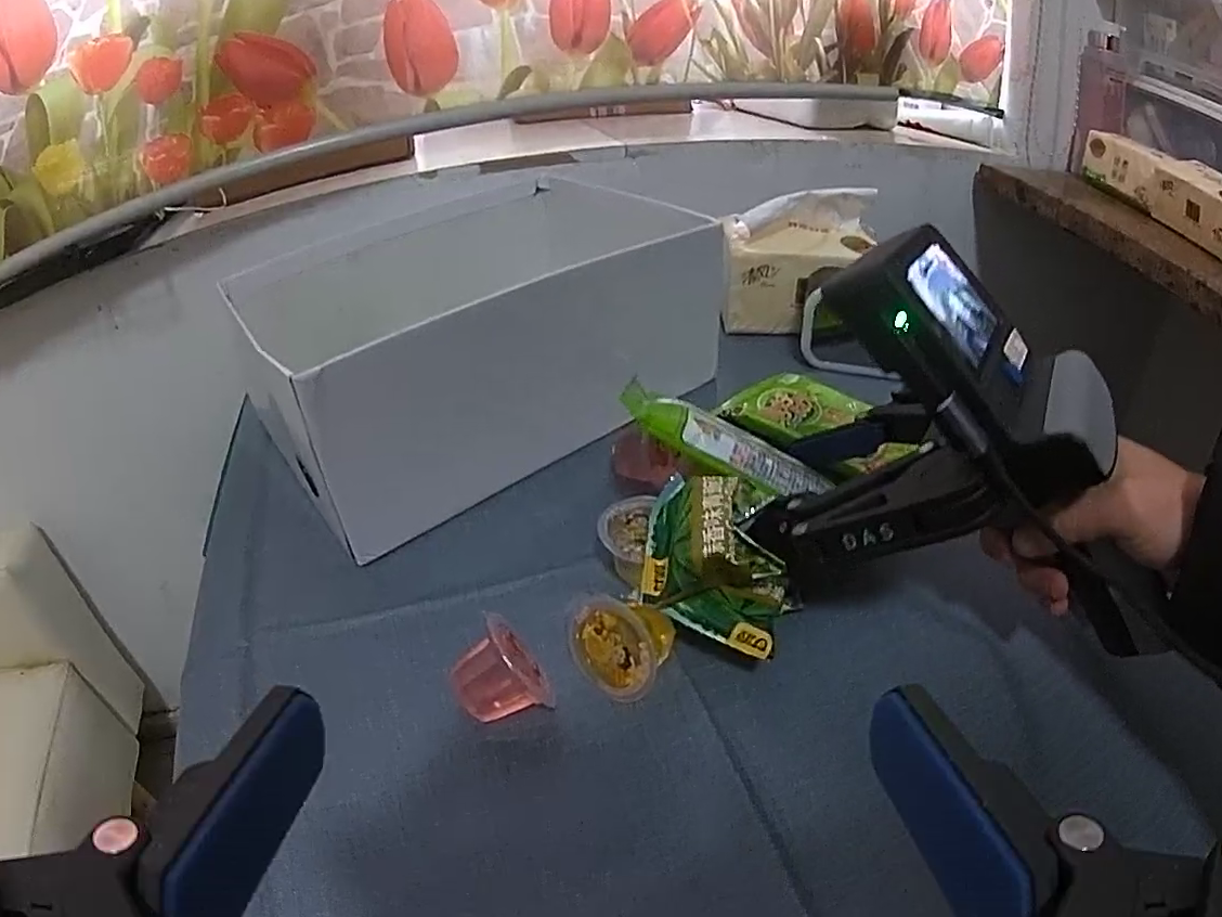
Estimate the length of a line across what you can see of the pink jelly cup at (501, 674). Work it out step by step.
Real span ≈ 3.8 cm
Opposite edges: (460, 705), (529, 654)
Span in the image = √((529 − 460)² + (705 − 654)²) = 86 px
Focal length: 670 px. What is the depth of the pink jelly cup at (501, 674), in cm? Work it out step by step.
Distance from the camera = focal length × real span ÷ span in the image = 670 × 3.8 ÷ 86 = 29.6 cm
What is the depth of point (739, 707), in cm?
27.5
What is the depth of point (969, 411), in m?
0.21
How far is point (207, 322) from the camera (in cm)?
55.1
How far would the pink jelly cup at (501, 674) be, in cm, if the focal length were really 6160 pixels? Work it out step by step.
Distance from the camera = focal length × real span ÷ span in the image = 6160 × 3.8 ÷ 86 = 272.2 cm
